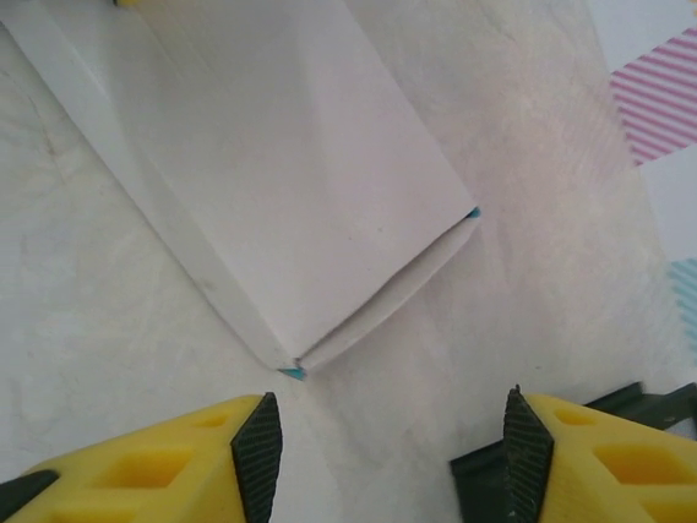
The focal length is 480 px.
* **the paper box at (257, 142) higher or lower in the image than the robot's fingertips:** higher
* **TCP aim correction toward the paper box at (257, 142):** left by 6 cm, up by 2 cm
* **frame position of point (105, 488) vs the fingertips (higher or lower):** lower
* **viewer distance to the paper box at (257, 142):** 22 cm
